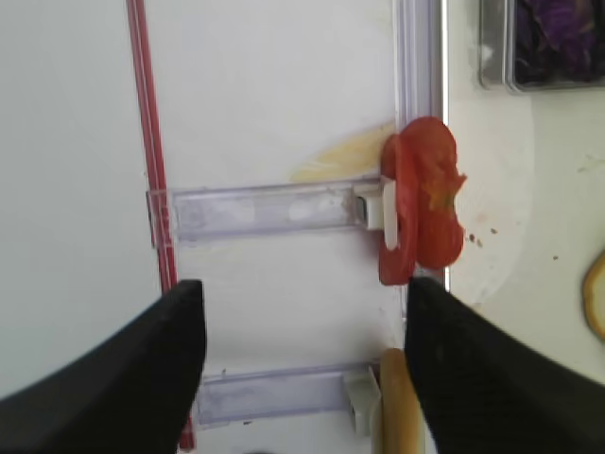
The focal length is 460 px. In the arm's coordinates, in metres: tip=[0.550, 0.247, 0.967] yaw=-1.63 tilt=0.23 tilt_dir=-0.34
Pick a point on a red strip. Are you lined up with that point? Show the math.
Red strip: pixel (139, 38)
Going straight down, the gripper lands at: (283, 204)
Error right in the image ≈ -0.087 m
Error up in the image ≈ 0.106 m
Image right, in the arm's axes = (cos(yaw), sin(yaw)) = (cos(-1.63), sin(-1.63)) = (-0.059, -0.998)
Image up, in the arm's axes = (-sin(yaw), cos(yaw)) = (0.998, -0.059)
Move = error right * image right + error up * image up = -0.087 * (-0.059, -0.998) + 0.106 * (0.998, -0.059) = (0.111, 0.081) m
New position = tip + move = (0.550, 0.247) + (0.111, 0.081) = (0.661, 0.328) m
Length of the move = sqrt(0.111^2 + 0.081^2) = 0.137 m
Lined up (within 0.02 m)? 0.137 >= 0.02, so no
